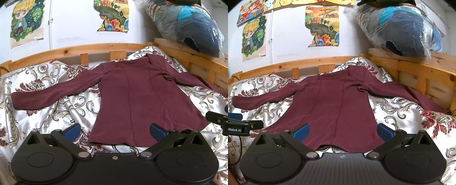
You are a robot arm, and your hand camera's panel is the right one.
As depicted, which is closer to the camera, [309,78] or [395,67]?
[395,67]

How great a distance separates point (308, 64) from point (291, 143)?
0.681 m

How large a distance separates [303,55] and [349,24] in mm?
437

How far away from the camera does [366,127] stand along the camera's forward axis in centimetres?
29.3

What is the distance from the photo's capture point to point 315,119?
13.99 inches

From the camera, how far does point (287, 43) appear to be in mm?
615

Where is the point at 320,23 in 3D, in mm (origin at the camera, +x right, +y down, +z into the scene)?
(-168, -559, 619)

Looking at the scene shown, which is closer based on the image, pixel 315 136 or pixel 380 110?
pixel 315 136

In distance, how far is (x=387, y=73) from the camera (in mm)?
528

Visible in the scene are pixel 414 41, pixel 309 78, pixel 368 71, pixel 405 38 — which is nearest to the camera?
pixel 414 41

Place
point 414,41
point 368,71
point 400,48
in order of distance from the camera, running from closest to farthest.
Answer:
point 414,41
point 400,48
point 368,71

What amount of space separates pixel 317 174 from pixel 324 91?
0.469m

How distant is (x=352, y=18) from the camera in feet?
2.156

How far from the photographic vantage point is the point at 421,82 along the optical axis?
35.1 cm

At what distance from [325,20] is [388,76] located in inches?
23.89

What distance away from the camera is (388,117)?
0.294 meters

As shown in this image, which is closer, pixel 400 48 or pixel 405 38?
pixel 405 38

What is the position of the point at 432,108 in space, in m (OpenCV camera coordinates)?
(0.318, 0.034, 0.279)

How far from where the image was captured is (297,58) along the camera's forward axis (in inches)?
26.70

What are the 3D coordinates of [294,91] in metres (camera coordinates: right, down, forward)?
(-0.250, -0.036, 0.499)

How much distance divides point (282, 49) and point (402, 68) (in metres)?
0.790

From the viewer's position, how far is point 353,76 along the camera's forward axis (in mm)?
531

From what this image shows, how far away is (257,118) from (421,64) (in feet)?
2.462
